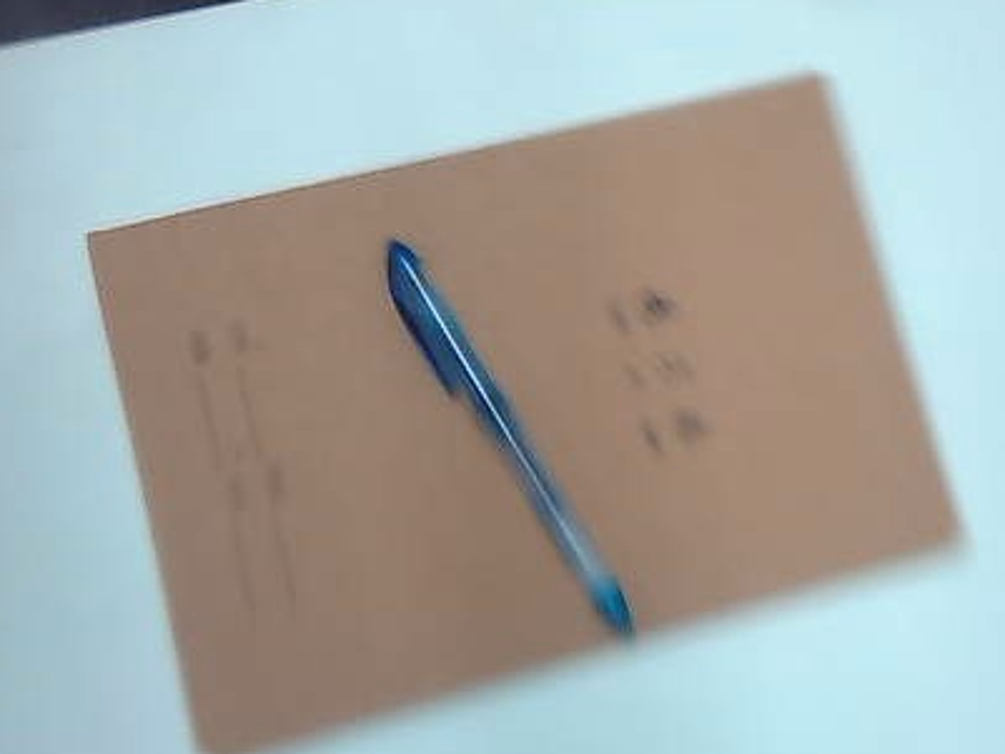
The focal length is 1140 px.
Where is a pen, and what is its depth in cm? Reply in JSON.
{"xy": [507, 437], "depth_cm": 37.5}
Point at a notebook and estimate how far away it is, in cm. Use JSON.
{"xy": [733, 281], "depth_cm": 39.3}
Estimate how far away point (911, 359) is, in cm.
39.5
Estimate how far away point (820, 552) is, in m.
0.383
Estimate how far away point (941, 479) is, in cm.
39.0
